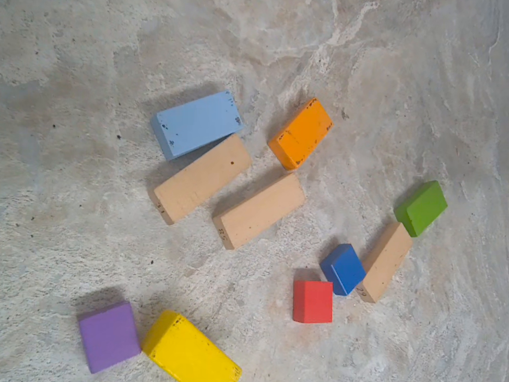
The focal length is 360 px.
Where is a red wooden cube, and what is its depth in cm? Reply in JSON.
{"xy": [313, 294], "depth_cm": 28.8}
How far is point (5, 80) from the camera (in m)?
0.212
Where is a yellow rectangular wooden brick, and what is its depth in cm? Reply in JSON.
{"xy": [178, 346], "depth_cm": 21.7}
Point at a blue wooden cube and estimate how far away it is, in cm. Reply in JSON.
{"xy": [342, 266], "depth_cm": 30.5}
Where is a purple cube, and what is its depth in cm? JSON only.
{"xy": [108, 328], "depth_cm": 21.2}
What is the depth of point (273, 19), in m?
0.313
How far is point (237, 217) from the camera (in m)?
0.263
